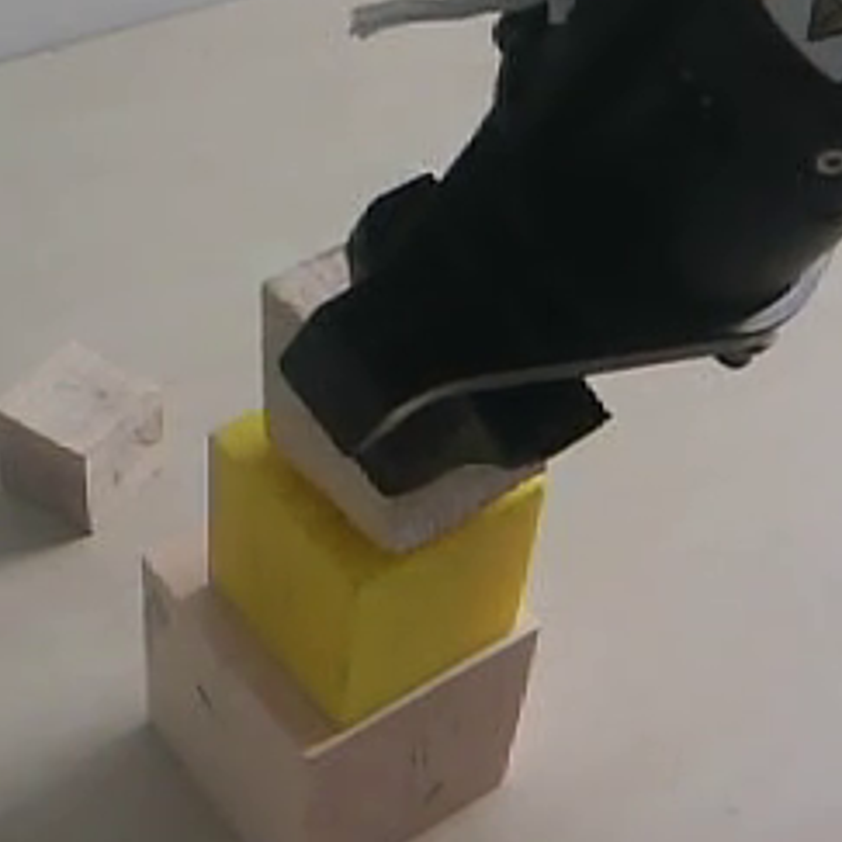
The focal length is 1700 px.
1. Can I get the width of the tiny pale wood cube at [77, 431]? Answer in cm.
5.5 centimeters
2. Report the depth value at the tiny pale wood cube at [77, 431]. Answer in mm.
549 millimeters
